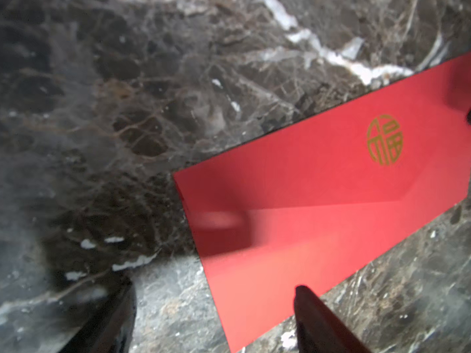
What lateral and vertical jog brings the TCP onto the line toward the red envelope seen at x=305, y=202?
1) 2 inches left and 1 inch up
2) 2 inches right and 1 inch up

2

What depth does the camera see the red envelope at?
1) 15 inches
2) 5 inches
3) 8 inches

2

